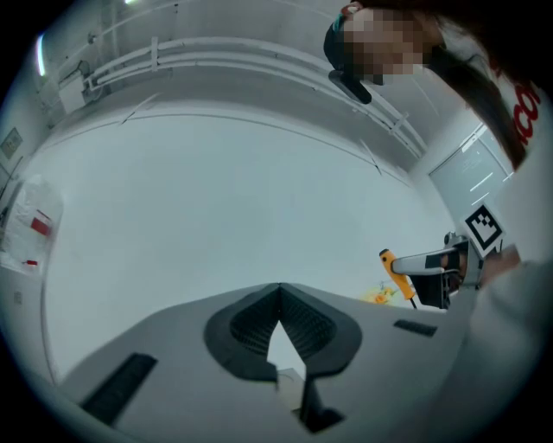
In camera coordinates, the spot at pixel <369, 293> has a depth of 41.3 cm.
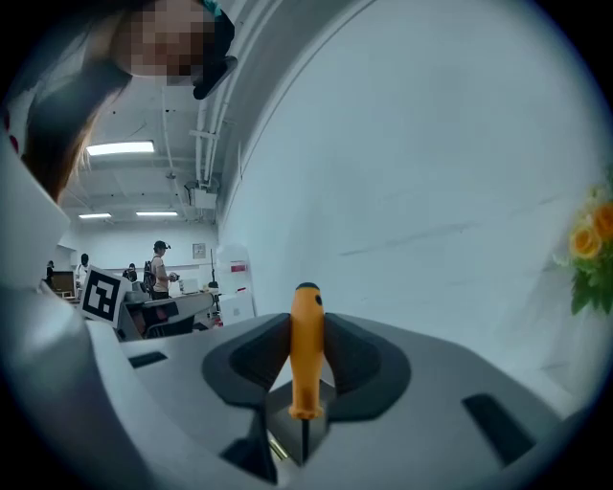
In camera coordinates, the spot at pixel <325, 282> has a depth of 48.3 cm.
